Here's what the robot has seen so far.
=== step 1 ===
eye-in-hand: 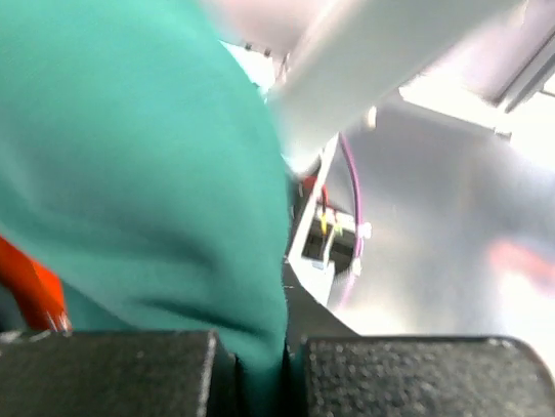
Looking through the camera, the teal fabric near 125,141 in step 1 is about 6.3 centimeters away.
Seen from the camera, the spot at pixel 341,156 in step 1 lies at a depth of 49.1 centimeters.
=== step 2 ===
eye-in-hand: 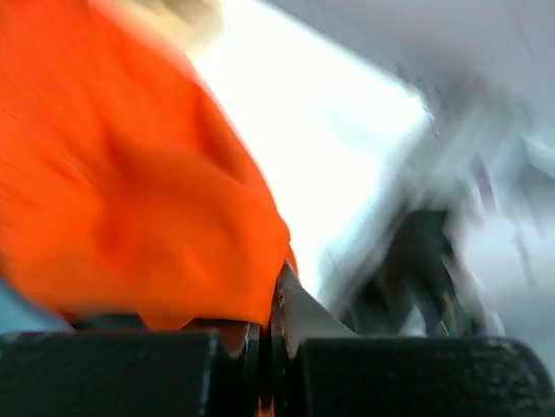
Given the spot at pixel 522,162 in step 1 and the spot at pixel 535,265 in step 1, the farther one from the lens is the spot at pixel 522,162 in step 1.
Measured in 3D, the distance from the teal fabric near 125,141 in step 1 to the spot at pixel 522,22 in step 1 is 56.1 centimeters.
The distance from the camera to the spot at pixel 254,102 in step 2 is 49.5 centimeters.
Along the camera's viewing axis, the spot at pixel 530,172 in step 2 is 47.7 centimeters out.
